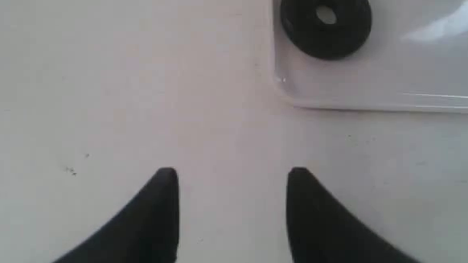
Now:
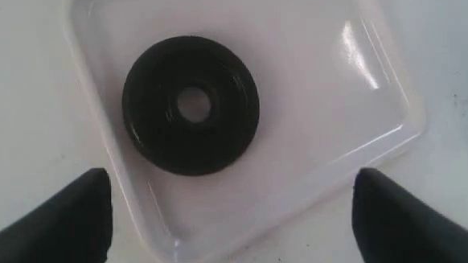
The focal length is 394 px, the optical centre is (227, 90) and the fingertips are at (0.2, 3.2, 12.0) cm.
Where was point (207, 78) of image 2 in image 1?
[340, 1]
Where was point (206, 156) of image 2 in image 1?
[324, 47]
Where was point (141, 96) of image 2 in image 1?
out of view
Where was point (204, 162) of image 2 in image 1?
[322, 48]
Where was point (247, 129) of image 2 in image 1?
[357, 41]
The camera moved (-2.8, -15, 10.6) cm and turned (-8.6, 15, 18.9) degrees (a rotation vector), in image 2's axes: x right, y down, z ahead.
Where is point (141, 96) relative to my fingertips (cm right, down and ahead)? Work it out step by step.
In image 1: out of view, so can't triangulate
Depth ≈ 27.0 cm
Right of the camera = (x - centre x) · depth / focal length = (141 - 227) · 27.0 / 394 = -5.9 cm
Down from the camera = (y - centre y) · depth / focal length = (96 - 90) · 27.0 / 394 = 0.4 cm
From the fingertips = (right, down, depth) - fingertips = (-5.9, 0.4, 27.0) - (0.2, 3.2, 12.0) = (-6.1, -2.8, 15.0) cm
Between the fingers? no
